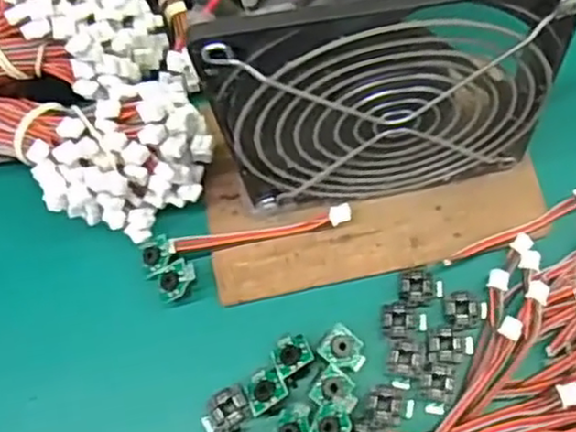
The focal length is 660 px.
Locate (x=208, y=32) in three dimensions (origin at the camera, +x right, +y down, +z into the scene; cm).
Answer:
(-2.1, -5.1, 18.8)

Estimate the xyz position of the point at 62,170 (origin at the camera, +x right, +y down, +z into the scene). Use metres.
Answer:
(-0.083, -0.018, 0.272)

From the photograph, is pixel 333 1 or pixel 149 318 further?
pixel 149 318

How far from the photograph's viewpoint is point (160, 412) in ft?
0.883

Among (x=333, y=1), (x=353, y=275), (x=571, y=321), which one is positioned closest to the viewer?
(x=333, y=1)

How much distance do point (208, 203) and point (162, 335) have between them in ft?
0.191

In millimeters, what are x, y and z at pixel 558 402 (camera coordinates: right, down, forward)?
(100, 69, 236)

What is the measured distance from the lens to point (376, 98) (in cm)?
22.2

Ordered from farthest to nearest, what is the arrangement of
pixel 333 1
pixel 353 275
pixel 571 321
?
pixel 353 275 → pixel 571 321 → pixel 333 1

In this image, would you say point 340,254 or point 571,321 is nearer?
point 571,321

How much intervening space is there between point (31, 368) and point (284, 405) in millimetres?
102

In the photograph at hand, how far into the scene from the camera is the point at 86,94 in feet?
0.964

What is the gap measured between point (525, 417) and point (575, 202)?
0.309 ft

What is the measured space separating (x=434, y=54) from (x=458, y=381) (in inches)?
5.06

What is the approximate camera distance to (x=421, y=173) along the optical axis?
0.897 ft

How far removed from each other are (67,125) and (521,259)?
7.53 inches

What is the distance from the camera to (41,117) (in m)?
0.292

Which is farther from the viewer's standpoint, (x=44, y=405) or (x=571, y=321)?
(x=44, y=405)

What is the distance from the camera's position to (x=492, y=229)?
10.98 inches

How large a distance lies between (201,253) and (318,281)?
0.050 m

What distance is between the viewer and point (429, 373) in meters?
0.255

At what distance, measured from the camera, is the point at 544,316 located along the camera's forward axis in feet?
0.827

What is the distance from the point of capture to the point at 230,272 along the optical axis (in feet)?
0.939
